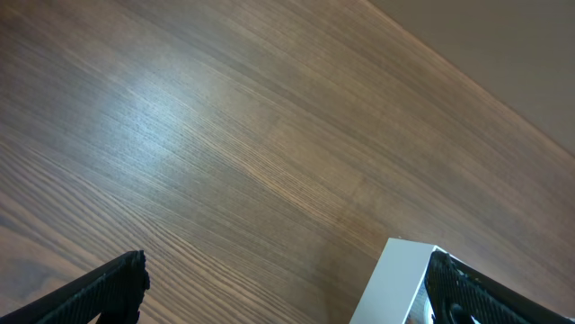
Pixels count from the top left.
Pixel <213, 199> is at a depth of 410 mm.
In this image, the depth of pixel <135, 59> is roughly 416 mm.
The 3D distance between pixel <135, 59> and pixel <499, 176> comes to 636 mm.
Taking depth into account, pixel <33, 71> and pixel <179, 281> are 340 mm apart.
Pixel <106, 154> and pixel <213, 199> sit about 154 mm from each other.
